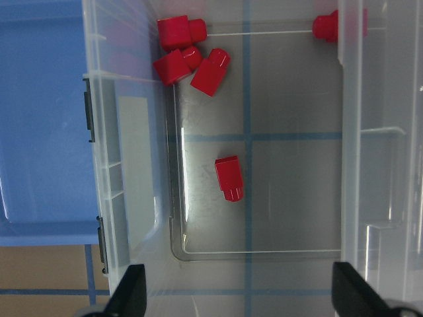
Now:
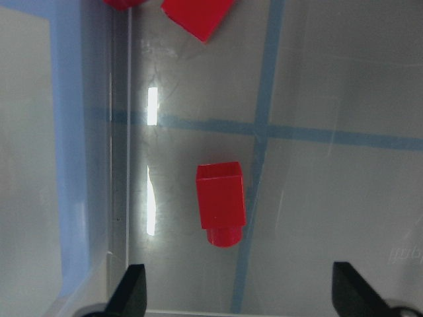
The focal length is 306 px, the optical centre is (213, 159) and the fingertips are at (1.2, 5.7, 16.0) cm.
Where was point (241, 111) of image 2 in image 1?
[235, 128]
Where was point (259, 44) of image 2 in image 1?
[240, 93]
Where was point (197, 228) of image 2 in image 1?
[219, 195]
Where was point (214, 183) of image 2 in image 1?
[224, 164]
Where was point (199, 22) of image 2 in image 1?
[209, 89]
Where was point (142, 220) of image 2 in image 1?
[188, 195]
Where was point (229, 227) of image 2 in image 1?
[235, 188]
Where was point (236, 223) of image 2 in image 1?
[238, 185]
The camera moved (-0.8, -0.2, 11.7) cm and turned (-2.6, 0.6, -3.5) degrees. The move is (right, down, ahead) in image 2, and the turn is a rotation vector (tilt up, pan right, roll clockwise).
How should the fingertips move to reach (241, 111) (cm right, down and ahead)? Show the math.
In image 1: (235, 128)
Lens distortion: too large to triangulate
Depth ≈ 22.3 cm
Right of the camera = (x − centre x) × depth / focal length = (241 − 213) × 22.3 / 306 = 2.0 cm
Down from the camera = (y − centre y) × depth / focal length = (111 − 159) × 22.3 / 306 = -3.5 cm
Offset = (right, down, depth) − fingertips = (2.0, -3.5, 22.3) − (1.2, 5.7, 16.0) = (0.8, -9.2, 6.3) cm
Between the fingers? no
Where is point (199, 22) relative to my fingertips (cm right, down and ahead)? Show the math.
In image 1: (209, 89)
Lens distortion: small
With the camera's turn undone = (209, 89) rotated by (2.6, -0.6, 3.5) degrees = (210, 74)
Parallax in y = 74 − 22 = 52 px
Pixels from centre = 74 − 159 = -85 px
Depth = (focal length × move down − pixels from centre × move ahead) / parallax = (306 × (-0.2) − (-85) × 11.7) / 52 = (-61.2 − (-994.5)) / 52 = 933.3 / 52 = 17.9 cm
Right of the camera = (x − centre x) × depth / focal length = (199 − 213) × 17.9 / 306 = -0.8 cm
Down from the camera = (y − centre y) × depth / focal length = (22 − 159) × 17.9 / 306 = -8.0 cm
Offset = (right, down, depth) − fingertips = (-0.8, -8.0, 17.9) − (1.2, 5.7, 16.0) = (-2.0, -13.7, 1.9) cm
Between the fingers? no
